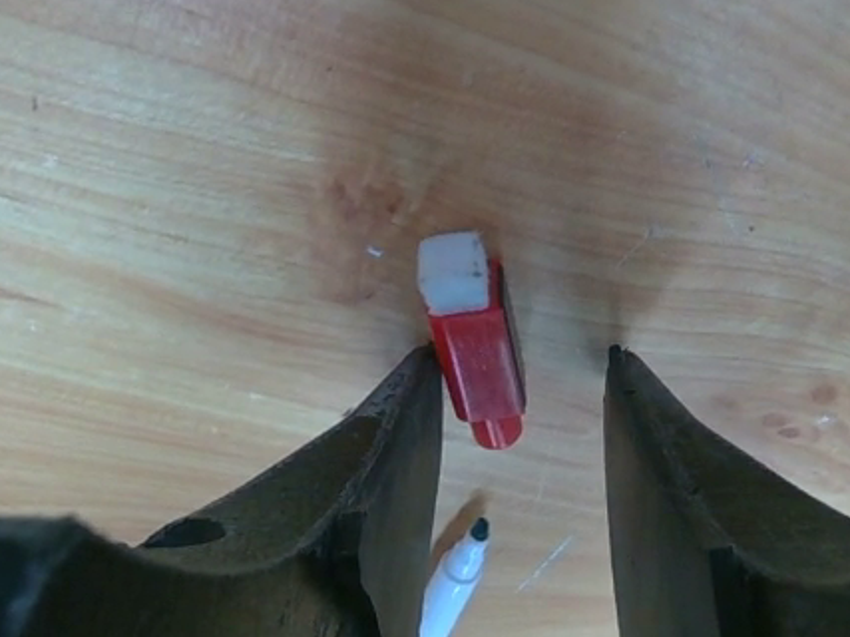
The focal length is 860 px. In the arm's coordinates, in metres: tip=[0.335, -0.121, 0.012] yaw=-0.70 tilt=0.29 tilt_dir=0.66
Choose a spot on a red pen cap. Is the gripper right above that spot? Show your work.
Red pen cap: pixel (470, 327)
Going straight down, the gripper lands at: (523, 367)
Offset right in the image ~ -0.009 m
Offset up in the image ~ 0.015 m
Image right, in the arm's axes = (cos(yaw), sin(yaw)) = (cos(-0.70), sin(-0.70)) = (0.765, -0.644)
Image up, in the arm's axes = (-sin(yaw), cos(yaw)) = (0.644, 0.765)
Move = offset right * image right + offset up * image up = -0.009 * (0.765, -0.644) + 0.015 * (0.644, 0.765) = (0.003, 0.017) m
Goal = tip + move = (0.335, -0.121) + (0.003, 0.017) = (0.338, -0.104) m
Distance to move = sqrt(0.003**2 + 0.017**2) = 0.017 m
Lined up (within 0.02 m)? 0.017 < 0.02, so yes
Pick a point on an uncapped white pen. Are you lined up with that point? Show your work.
Uncapped white pen: pixel (452, 586)
Going straight down, the gripper lands at: (523, 367)
Offset right in the image ~ -0.015 m
Offset up in the image ~ -0.062 m
Image right, in the arm's axes = (cos(yaw), sin(yaw)) = (cos(-0.70), sin(-0.70)) = (0.765, -0.644)
Image up, in the arm's axes = (-sin(yaw), cos(yaw)) = (0.644, 0.765)
Move = offset right * image right + offset up * image up = -0.015 * (0.765, -0.644) + (-0.062) * (0.644, 0.765) = (-0.051, -0.038) m
Goal = tip + move = (0.335, -0.121) + (-0.051, -0.038) = (0.284, -0.159) m
Distance to move = sqrt((-0.051)**2 + (-0.038)**2) = 0.064 m
Lined up (within 0.02 m)? 0.064 >= 0.02, so no
